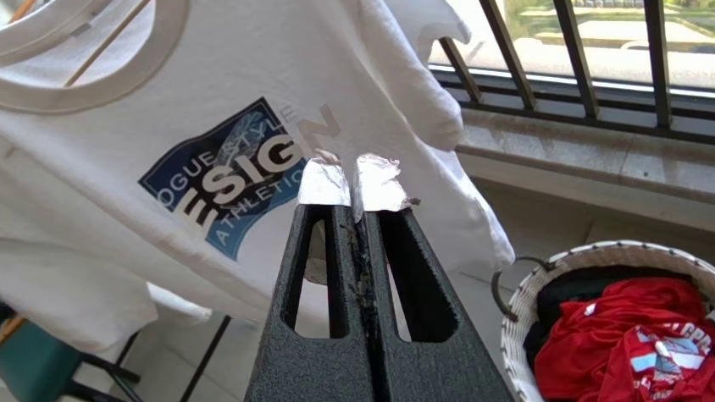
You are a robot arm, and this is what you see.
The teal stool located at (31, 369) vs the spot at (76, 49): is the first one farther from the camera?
yep
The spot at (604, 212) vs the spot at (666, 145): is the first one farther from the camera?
yep
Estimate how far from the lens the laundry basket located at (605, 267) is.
approx. 105.1 centimetres
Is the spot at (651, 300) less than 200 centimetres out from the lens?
yep
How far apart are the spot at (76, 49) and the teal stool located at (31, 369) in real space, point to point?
approx. 102.1 centimetres
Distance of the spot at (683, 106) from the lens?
approx. 104.5 centimetres
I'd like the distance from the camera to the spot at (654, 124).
approx. 105.8 centimetres
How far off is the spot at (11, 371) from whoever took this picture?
approx. 118.0 centimetres
